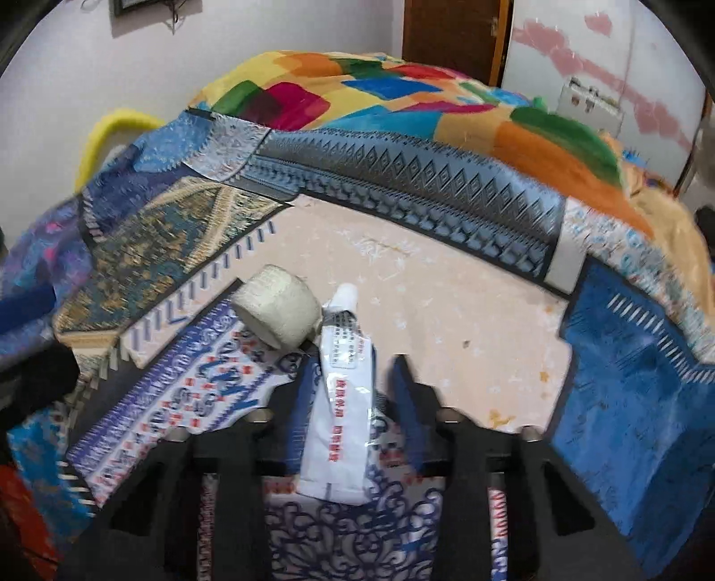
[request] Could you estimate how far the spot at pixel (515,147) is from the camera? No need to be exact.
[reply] about 19 centimeters
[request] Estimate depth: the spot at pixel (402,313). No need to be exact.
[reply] about 14 centimeters
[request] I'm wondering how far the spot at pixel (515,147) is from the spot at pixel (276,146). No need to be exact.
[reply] about 30 centimeters
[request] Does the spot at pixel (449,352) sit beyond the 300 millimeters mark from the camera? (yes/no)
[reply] no
